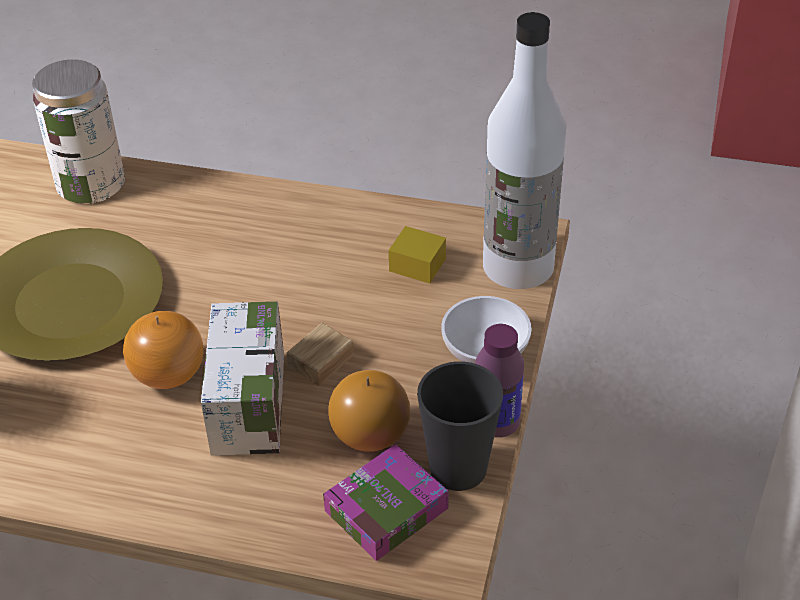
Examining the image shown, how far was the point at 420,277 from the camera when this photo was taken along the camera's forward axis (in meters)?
1.383

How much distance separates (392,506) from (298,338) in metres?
0.251

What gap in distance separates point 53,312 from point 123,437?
0.191m

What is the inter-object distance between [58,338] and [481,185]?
4.150ft

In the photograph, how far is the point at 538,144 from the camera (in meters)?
1.244

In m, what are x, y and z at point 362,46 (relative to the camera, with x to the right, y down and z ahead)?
(-0.080, -0.540, 2.802)

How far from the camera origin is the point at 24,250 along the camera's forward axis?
1409 mm

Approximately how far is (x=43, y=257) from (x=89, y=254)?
0.049 meters

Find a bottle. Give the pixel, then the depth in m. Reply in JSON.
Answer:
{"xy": [524, 167], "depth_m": 1.262}

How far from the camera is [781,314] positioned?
86.96 inches

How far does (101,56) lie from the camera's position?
2793 millimetres

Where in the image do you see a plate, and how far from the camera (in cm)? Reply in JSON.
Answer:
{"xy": [74, 292], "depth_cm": 137.8}

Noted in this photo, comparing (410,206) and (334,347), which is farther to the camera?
(410,206)

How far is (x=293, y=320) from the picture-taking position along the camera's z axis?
53.07 inches

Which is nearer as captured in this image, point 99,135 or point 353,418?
point 353,418

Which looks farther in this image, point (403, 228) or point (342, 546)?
point (403, 228)

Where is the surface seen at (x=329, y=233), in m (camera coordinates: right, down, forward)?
(-0.077, -0.073, 1.443)

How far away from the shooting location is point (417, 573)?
1127 mm

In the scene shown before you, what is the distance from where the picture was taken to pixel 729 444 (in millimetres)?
2012
